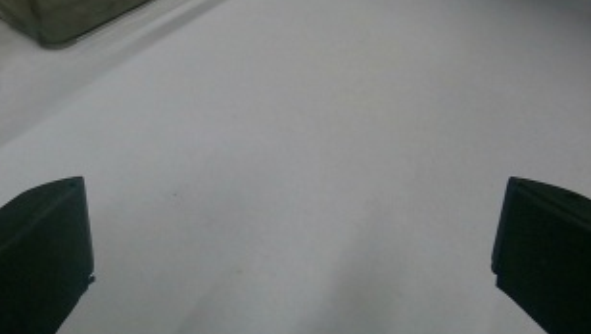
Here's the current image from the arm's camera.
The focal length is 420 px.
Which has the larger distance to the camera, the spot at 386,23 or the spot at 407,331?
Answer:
The spot at 386,23
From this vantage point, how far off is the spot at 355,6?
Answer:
285mm
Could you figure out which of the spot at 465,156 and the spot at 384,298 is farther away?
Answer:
The spot at 465,156
